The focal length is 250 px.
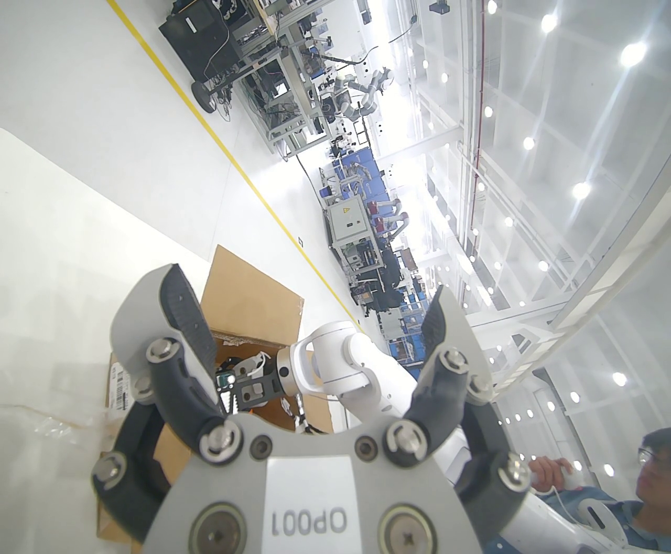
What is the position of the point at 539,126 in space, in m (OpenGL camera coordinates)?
(3.661, 2.427, -3.881)

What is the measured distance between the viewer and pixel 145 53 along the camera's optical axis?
154.0 cm

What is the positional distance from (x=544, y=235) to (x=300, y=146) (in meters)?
4.904

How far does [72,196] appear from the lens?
0.377 metres

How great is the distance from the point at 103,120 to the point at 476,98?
6.128m

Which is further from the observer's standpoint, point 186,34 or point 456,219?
point 456,219

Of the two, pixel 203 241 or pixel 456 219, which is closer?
pixel 203 241

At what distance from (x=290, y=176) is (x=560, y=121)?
4.243 meters

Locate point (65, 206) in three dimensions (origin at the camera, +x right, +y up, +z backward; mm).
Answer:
(-394, 103, -365)

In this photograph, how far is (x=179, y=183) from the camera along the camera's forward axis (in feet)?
5.069

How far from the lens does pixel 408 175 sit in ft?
21.428

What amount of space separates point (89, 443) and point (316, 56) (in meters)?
4.320

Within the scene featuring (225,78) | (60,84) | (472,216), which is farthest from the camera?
(472,216)

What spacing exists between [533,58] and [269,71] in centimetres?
403.2

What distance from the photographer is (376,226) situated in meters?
4.875

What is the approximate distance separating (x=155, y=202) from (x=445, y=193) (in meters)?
6.904

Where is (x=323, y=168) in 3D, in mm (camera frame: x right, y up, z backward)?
(106, 2510, -6034)

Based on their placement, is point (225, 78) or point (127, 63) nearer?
point (127, 63)

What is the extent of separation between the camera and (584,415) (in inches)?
198.30

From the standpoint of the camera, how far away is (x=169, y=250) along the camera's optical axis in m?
0.535

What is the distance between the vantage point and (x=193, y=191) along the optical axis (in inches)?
64.74

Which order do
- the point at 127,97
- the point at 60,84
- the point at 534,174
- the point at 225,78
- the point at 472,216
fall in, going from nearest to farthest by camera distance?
the point at 60,84, the point at 127,97, the point at 225,78, the point at 534,174, the point at 472,216

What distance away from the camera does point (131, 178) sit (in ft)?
4.004
